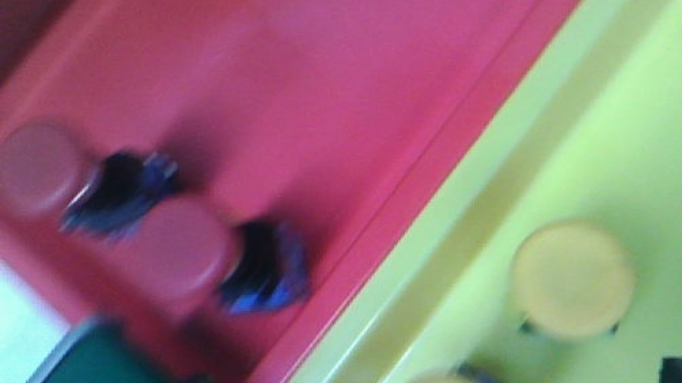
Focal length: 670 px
- Left or right: which way does the red tray near (318, 68) travel to reach the yellow button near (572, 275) in this shot? Return JSON.
- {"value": "right"}
- In the camera image, is the yellow button up or down from the red tray near (318, 68)? Return JSON.
- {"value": "down"}
- Can you tell whether the yellow button is farther from the camera or closer to it than the red tray near (318, 68)? Return JSON.
- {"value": "closer"}
- Check this for me: is the yellow button narrower than 2.4cm? Return JSON.
- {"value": false}
